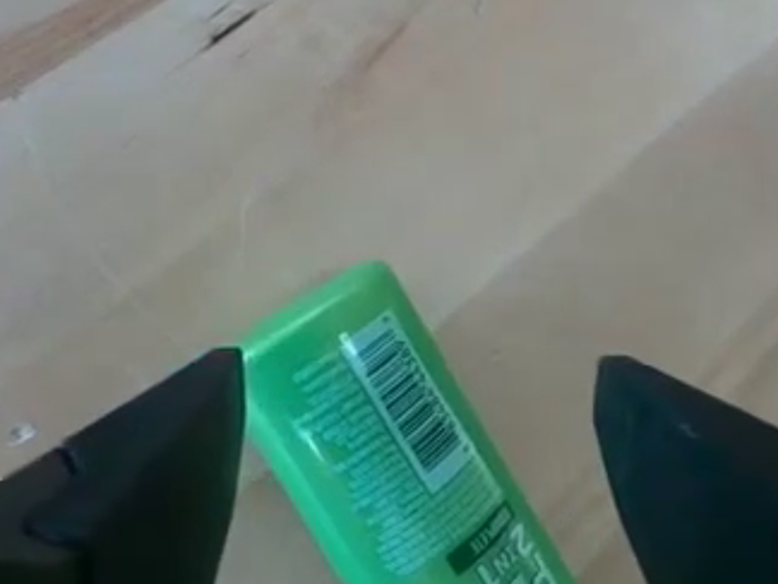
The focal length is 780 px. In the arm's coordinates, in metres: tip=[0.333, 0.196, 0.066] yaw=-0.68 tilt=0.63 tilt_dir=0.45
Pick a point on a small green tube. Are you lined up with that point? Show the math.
Small green tube: pixel (409, 477)
Going straight down, the gripper lands at: (365, 408)
Error right in the image ≈ 0.009 m
Error up in the image ≈ -0.012 m
Image right, in the arm's axes = (cos(yaw), sin(yaw)) = (cos(-0.68), sin(-0.68)) = (0.778, -0.629)
Image up, in the arm's axes = (-sin(yaw), cos(yaw)) = (0.629, 0.778)
Move = error right * image right + error up * image up = 0.009 * (0.778, -0.629) + (-0.012) * (0.629, 0.778) = (-0.001, -0.015) m
New position = tip + move = (0.333, 0.196) + (-0.001, -0.015) = (0.332, 0.181) m
Distance to move = sqrt((-0.001)^2 + (-0.015)^2) = 0.015 m
Lined up (within 0.02 m)? 0.015 < 0.02, so yes
